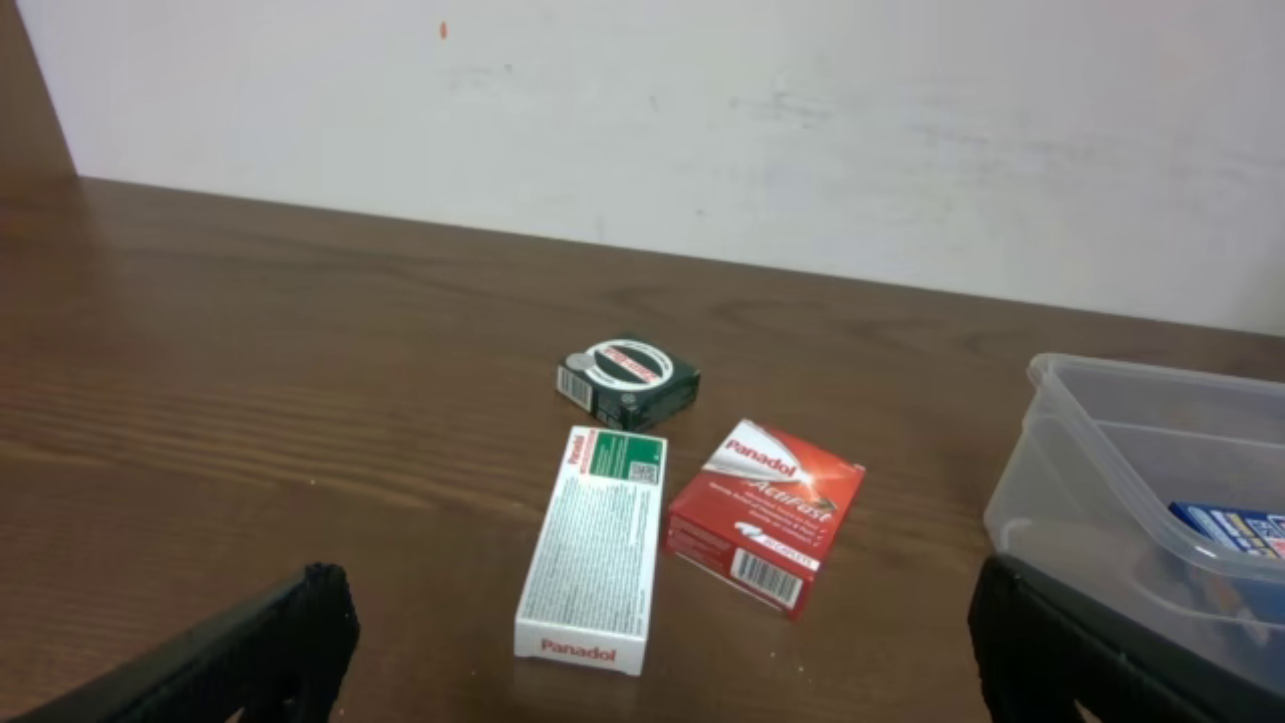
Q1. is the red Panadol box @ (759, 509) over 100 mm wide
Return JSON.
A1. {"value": false}

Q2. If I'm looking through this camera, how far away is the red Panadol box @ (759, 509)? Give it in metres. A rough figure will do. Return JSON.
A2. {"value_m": 0.30}

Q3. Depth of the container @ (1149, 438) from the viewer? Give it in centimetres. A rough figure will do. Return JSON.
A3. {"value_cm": 34}

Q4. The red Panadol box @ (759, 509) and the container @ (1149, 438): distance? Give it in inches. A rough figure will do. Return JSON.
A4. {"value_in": 9}

